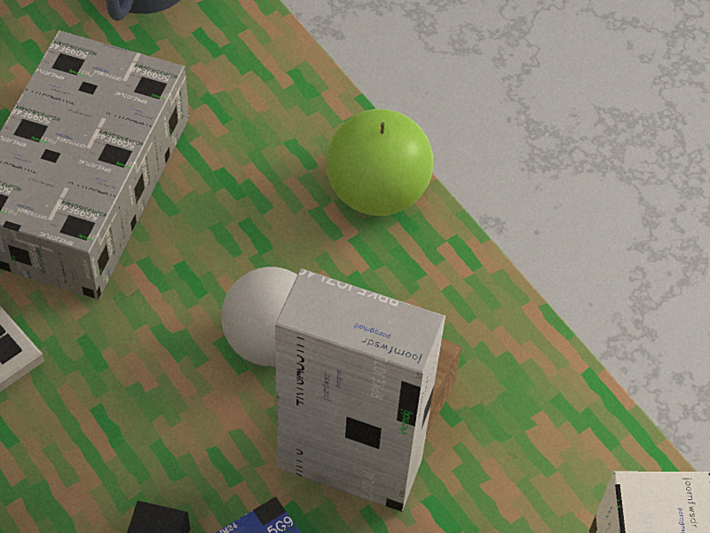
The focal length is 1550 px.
Prompt: In this image, which is closer: the spot at pixel (56, 184) or the spot at pixel (707, 461)?
Response: The spot at pixel (56, 184).

Prompt: Camera distance of the box at pixel (84, 159) (cm)? No need to be exact.
Response: 107 cm from the camera.

Prompt: Judge whether the spot at pixel (261, 387) lies more than 45 cm away from the camera. (yes/no)
Response: yes

Prompt: What depth would a depth sensor at the camera report for the spot at pixel (106, 283) (cm)? No need to be exact.
Response: Looks like 109 cm.

Prompt: Give an estimate of the distance between the spot at pixel (79, 401) and the box at pixel (84, 159). In cm, please. No need to be exact.
Response: Best guess: 17 cm.

Prompt: If I drew a straight line from the spot at pixel (707, 461) to the spot at pixel (56, 184), how long would it be (cm)? No need to be exact.
Response: approx 109 cm

Prompt: How much farther into the scene does the spot at pixel (442, 136) lie than the spot at pixel (79, 401) (cm)? No need to be exact.
Response: Close to 110 cm.

Prompt: how far the spot at pixel (261, 387) from the spot at pixel (442, 136)
In cm, please. No need to be exact.
Response: 114 cm or so.

